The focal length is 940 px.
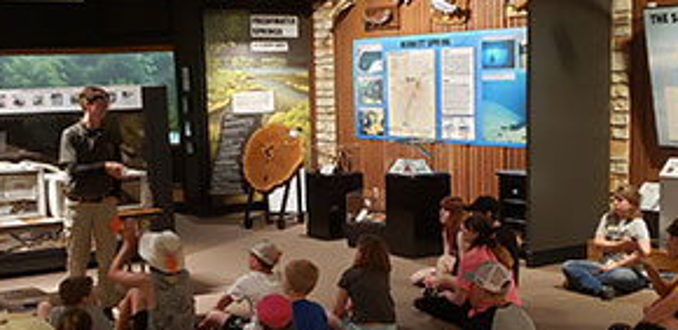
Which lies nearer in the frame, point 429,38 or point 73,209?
point 73,209

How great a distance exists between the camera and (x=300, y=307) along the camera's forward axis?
5.19 metres

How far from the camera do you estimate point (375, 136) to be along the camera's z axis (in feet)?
38.7

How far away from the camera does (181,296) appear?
6046mm

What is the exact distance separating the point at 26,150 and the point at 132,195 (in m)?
1.60

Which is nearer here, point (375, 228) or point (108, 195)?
point (108, 195)

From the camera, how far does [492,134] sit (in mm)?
10208

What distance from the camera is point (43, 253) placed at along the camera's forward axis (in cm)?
893

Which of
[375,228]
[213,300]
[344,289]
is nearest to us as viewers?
[344,289]

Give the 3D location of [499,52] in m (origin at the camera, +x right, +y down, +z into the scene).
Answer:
(1.70, -1.19, 10.04)

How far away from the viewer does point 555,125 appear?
8787 mm

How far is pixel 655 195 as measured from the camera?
28.3ft

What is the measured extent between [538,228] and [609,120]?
51.0 inches

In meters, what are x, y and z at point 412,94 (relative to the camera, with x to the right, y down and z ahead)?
(0.87, -0.83, 11.16)

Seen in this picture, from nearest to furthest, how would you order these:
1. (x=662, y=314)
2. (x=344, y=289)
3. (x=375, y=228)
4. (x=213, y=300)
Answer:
(x=662, y=314) → (x=344, y=289) → (x=213, y=300) → (x=375, y=228)

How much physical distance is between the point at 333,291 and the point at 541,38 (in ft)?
9.87

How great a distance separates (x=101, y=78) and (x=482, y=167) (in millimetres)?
5801

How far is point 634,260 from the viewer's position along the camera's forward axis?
25.0 ft

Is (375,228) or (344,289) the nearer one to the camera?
(344,289)

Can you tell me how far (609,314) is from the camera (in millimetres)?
7028

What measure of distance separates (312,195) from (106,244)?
3.48 m

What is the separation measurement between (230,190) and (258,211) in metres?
0.46

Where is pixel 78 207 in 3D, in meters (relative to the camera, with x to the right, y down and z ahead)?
(-2.00, 0.32, 7.18)
